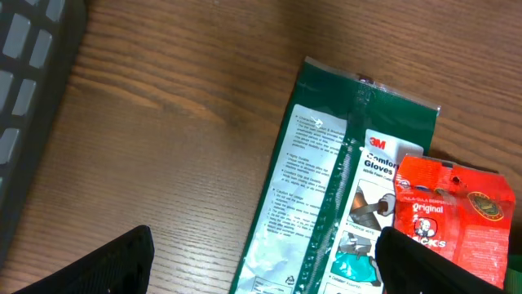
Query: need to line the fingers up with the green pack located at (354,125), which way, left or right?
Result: Going by the photo, right.
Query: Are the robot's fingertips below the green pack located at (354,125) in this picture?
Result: Yes.
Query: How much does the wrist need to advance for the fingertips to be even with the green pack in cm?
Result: 15.8cm ahead.
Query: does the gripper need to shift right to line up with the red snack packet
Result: Yes
